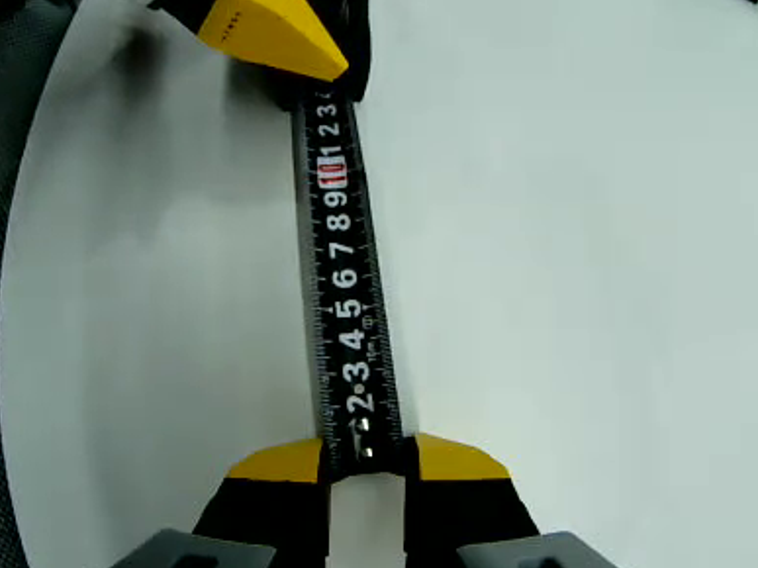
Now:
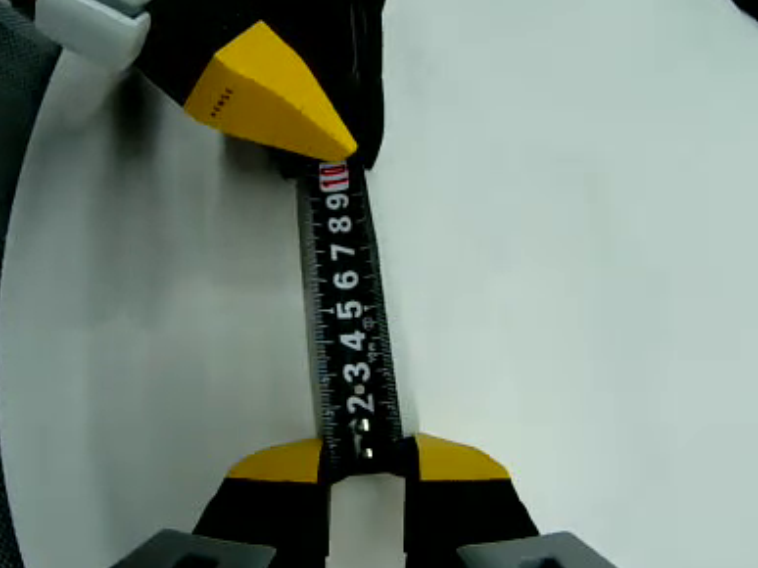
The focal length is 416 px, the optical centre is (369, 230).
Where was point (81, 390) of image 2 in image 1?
[80, 326]
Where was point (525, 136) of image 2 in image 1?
[506, 84]
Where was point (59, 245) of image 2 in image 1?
[66, 193]
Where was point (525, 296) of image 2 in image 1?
[511, 222]
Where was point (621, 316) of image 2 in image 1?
[605, 244]
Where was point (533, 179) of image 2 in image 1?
[514, 120]
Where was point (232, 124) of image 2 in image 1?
[239, 46]
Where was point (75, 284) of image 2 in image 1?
[80, 227]
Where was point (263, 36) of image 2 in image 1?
out of view
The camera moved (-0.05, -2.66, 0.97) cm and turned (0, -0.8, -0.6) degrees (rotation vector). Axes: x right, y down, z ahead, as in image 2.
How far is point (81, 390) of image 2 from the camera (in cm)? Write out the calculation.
Match in image 1: (80, 326)
Lens distortion: too large to triangulate
Depth ≈ 13.0 cm
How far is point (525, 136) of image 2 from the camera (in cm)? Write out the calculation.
Match in image 1: (506, 84)
Lens distortion: too large to triangulate
Depth ≈ 16.6 cm
